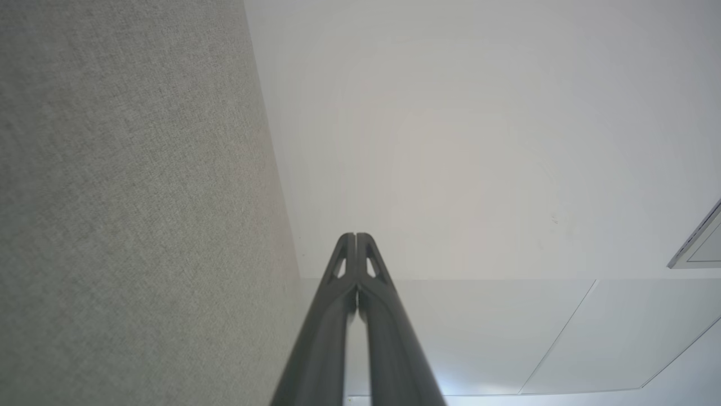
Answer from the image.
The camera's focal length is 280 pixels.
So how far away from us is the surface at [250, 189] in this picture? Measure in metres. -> 0.295 m
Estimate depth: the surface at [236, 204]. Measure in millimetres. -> 264 mm
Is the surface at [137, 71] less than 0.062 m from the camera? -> nope
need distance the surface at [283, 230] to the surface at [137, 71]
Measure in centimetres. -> 28.8 cm
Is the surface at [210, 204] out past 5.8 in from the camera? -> yep
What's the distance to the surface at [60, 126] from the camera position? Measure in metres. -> 0.114 m
